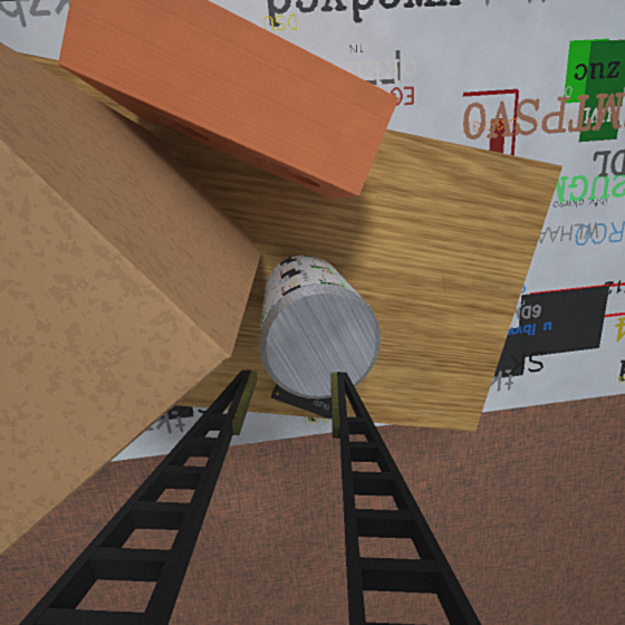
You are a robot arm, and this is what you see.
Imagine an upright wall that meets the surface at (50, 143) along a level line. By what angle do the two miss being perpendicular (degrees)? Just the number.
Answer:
90
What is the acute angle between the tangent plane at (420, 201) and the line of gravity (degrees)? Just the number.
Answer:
90
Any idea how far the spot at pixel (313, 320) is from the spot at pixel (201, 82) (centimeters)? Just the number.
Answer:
12.7
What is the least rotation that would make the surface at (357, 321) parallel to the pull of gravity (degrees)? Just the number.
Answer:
90
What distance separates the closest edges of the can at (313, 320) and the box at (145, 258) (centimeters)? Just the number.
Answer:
1.6
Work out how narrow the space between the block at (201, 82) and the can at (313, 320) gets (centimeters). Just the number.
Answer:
4.6
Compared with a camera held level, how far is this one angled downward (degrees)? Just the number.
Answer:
72
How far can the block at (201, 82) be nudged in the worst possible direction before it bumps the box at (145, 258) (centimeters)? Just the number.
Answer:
0.7
